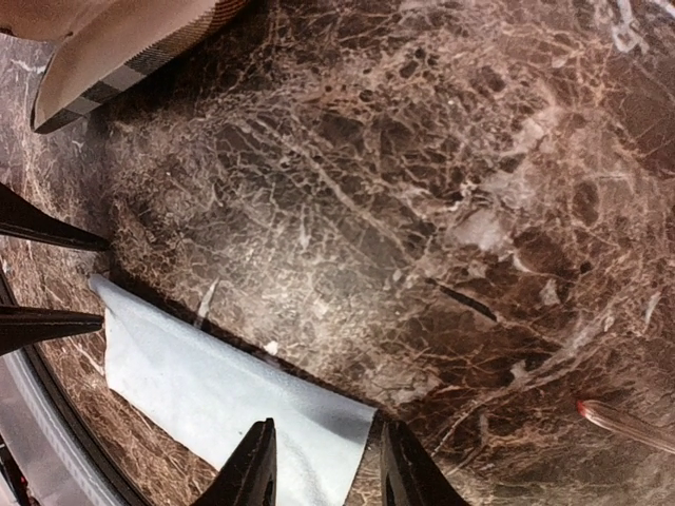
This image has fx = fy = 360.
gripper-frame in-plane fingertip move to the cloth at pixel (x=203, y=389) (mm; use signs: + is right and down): (-52, 22)
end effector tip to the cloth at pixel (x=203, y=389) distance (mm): 67
